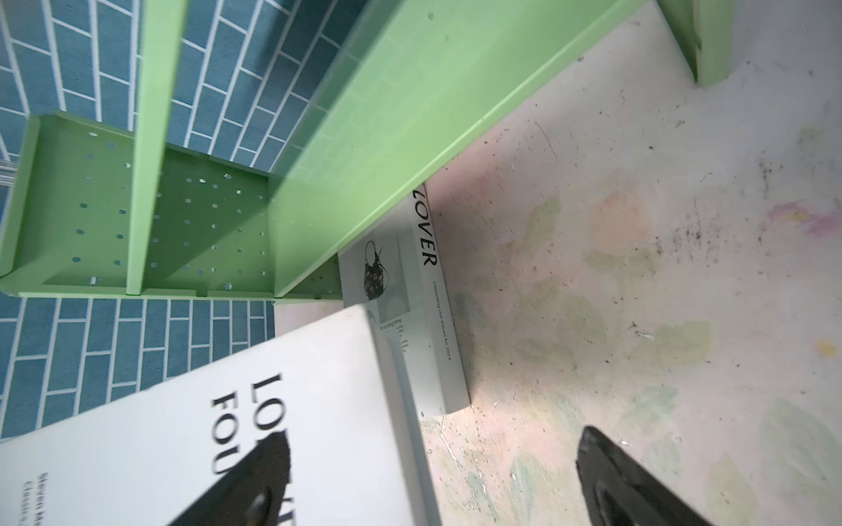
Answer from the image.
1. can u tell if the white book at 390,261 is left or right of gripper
left
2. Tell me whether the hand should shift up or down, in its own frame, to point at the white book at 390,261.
down
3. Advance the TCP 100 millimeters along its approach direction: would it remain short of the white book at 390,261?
yes
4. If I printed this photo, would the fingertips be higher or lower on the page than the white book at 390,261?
lower
